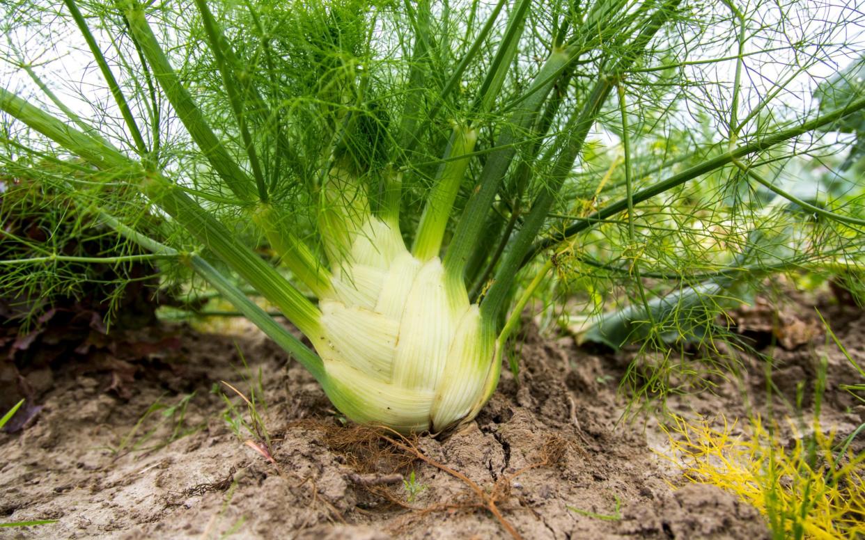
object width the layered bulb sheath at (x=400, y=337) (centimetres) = 8
